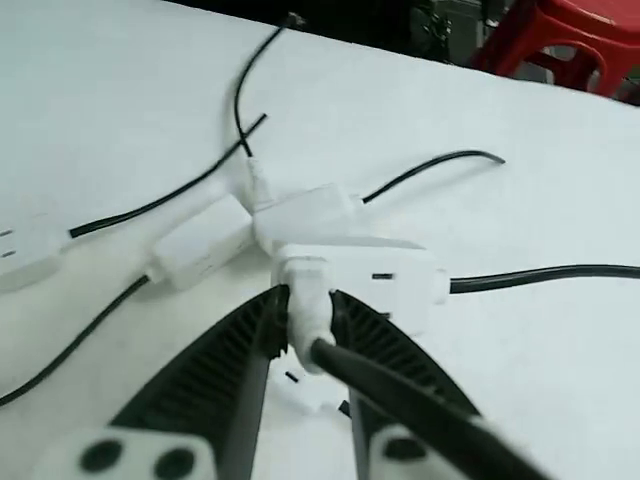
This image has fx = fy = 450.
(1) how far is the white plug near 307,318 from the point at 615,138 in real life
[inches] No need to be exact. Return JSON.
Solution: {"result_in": 12}
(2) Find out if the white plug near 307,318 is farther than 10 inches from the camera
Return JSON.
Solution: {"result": false}
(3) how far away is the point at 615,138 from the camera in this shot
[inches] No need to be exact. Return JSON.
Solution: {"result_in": 13}
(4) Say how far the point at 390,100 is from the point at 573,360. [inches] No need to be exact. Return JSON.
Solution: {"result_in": 8}
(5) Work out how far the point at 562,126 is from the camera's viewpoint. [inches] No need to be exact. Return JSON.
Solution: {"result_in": 13}
